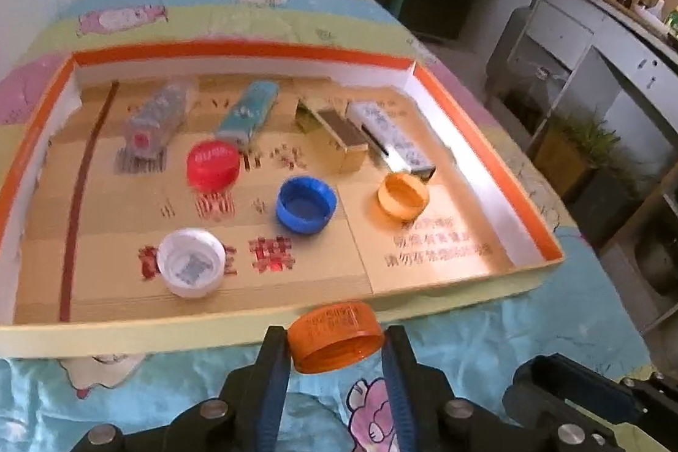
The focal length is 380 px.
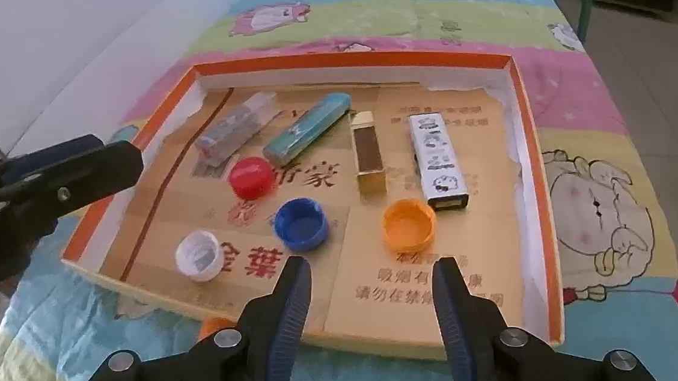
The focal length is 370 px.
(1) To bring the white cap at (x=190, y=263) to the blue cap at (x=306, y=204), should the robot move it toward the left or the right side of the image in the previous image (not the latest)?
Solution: Right
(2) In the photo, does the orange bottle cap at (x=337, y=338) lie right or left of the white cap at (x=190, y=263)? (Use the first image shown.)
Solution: Right
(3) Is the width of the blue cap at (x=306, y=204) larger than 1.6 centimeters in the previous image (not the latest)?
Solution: Yes
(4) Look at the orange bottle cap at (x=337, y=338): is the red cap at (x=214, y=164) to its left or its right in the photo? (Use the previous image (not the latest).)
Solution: Left
